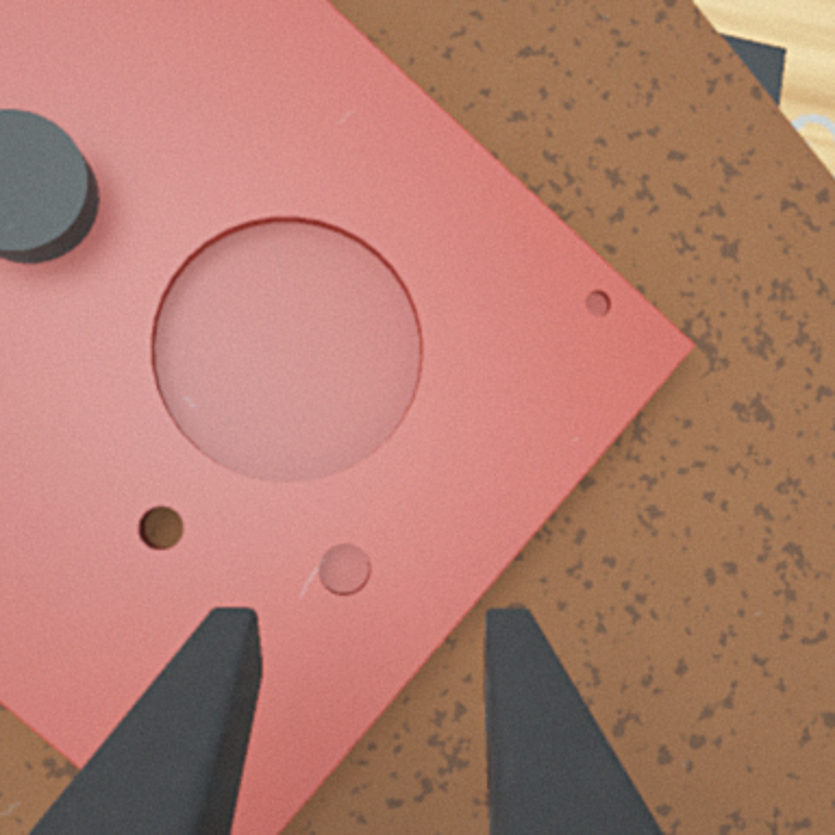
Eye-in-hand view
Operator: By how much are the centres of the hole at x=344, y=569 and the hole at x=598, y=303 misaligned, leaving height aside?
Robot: around 76 millimetres
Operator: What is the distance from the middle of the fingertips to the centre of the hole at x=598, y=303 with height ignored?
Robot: around 79 millimetres
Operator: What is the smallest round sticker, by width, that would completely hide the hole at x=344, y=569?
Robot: around 10 millimetres
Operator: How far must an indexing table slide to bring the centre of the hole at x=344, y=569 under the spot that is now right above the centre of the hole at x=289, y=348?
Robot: around 46 millimetres
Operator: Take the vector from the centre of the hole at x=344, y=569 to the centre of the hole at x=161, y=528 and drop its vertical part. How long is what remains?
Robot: around 37 millimetres
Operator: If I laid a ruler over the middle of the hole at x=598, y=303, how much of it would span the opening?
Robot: around 6 millimetres
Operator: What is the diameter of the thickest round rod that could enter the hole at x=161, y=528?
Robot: around 9 millimetres
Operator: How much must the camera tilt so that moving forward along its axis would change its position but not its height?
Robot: around 83 degrees
